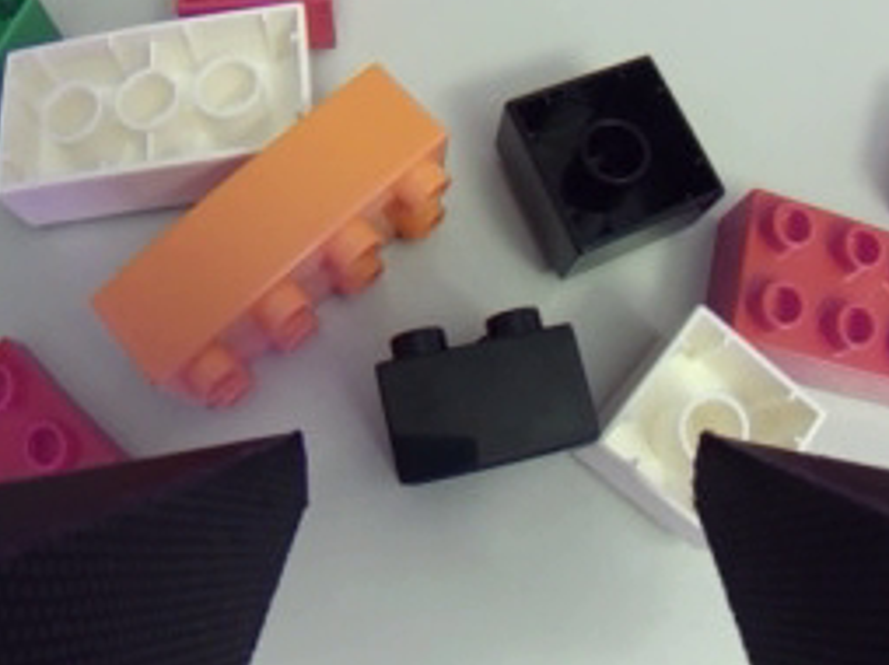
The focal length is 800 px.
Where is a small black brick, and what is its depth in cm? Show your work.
Pixel: (498, 397)
Edges: (382, 415), (584, 371)
Size in pixels = √((584 − 382)² + (415 − 371)²) = 207 px
Actual size ≈ 3.2 cm
Depth = focal length × actual size / size in pixels = 800 × 3.2 / 207 = 12.4 cm
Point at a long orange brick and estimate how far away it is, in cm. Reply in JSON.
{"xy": [271, 236], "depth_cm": 12.2}
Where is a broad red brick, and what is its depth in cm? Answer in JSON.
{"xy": [855, 295], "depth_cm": 14.6}
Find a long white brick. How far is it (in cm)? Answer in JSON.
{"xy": [148, 117], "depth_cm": 13.7}
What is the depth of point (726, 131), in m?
0.174
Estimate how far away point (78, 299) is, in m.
0.144
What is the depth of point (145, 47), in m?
0.140
